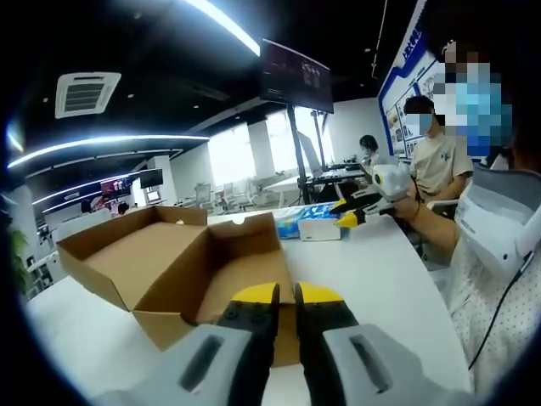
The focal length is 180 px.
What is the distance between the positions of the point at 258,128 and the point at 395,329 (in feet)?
16.601

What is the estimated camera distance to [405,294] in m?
0.159

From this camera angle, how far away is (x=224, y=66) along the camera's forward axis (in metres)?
2.233

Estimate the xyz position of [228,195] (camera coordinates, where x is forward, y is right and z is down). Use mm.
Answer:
(4406, -1067, -182)

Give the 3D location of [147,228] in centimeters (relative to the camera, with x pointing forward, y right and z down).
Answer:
(31.7, -26.8, 5.2)

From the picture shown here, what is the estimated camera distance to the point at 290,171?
4.484 metres

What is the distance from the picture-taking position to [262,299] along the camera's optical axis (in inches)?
3.61

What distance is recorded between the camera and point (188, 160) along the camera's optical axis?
5.590 m

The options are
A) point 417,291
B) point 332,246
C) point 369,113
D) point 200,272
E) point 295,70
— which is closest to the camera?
point 417,291

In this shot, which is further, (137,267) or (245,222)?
(245,222)

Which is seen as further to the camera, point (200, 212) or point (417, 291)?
point (200, 212)

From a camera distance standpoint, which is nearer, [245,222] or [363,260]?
[363,260]

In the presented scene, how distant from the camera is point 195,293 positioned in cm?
22.4

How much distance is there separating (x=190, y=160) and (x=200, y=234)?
6.048 m

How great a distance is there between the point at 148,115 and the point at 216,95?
1.527 meters

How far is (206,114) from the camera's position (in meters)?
3.948

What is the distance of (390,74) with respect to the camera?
2034 mm

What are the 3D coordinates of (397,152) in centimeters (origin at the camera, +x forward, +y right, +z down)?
(285.2, 256.3, -105.0)

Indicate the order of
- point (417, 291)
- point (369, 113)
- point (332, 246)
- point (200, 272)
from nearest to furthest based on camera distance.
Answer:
point (417, 291) < point (200, 272) < point (332, 246) < point (369, 113)

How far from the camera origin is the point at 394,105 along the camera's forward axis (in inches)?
94.33

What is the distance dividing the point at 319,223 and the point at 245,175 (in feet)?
15.580

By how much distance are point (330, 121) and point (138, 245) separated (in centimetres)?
453.2

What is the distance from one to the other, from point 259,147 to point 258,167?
22.27 inches
